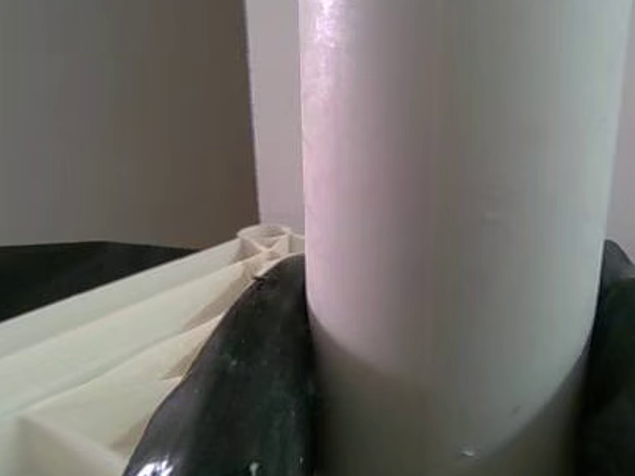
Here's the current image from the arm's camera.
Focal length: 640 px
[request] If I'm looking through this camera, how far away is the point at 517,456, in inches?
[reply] The depth is 3in.
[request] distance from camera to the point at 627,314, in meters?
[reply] The camera is 0.07m from the point at 627,314.
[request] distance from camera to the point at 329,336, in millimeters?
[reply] Its depth is about 72mm.
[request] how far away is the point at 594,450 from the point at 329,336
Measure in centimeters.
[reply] I get 3cm.
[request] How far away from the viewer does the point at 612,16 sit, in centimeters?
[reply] It's roughly 6cm from the lens.
